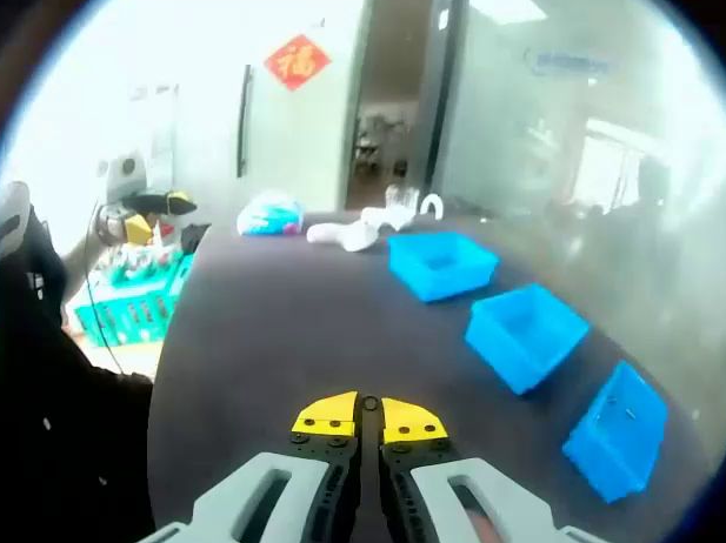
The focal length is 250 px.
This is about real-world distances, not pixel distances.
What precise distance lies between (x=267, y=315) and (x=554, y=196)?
1.963 ft

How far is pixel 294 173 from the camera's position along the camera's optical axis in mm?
1555

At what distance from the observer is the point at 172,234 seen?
126.8cm

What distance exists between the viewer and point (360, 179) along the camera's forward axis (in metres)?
1.648

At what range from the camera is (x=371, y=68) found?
1.182 meters

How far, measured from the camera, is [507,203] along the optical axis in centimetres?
54.8

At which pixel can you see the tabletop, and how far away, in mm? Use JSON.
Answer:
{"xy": [292, 342], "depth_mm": 262}

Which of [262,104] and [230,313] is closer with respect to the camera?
[230,313]

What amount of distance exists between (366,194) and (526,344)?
1509 millimetres

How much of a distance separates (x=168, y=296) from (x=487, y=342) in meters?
1.283

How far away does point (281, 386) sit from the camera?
212 millimetres

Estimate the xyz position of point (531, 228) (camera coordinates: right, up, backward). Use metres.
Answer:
(0.399, 0.107, -0.493)

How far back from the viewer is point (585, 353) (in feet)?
0.860

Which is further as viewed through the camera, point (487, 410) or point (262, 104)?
point (262, 104)

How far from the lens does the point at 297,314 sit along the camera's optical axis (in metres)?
0.303

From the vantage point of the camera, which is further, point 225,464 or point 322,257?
point 322,257

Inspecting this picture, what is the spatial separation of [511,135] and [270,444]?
2.427 ft

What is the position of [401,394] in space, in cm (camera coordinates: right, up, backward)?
(3.6, -11.8, -21.7)
